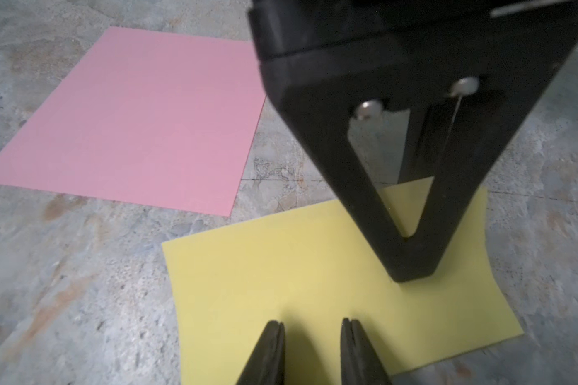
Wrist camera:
How far the fingers are from the paper at [141, 130]?
a: 13.0cm
b: 6.6cm
-> a
